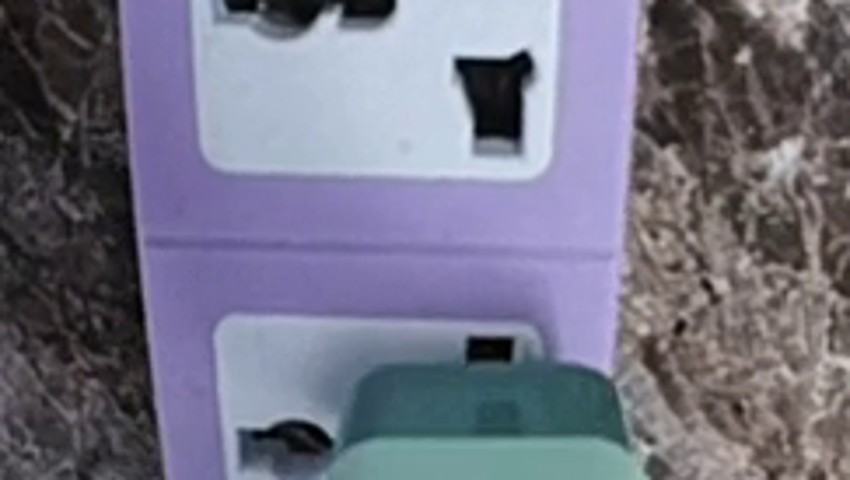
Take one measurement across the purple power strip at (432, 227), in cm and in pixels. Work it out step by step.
Real span ≈ 4.7 cm
Opposite edges: (138, 227), (620, 227)
Span in the image = 620 - 138 = 482 px
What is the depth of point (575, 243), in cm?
11.5
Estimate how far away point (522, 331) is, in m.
0.118
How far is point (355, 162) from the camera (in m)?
0.113
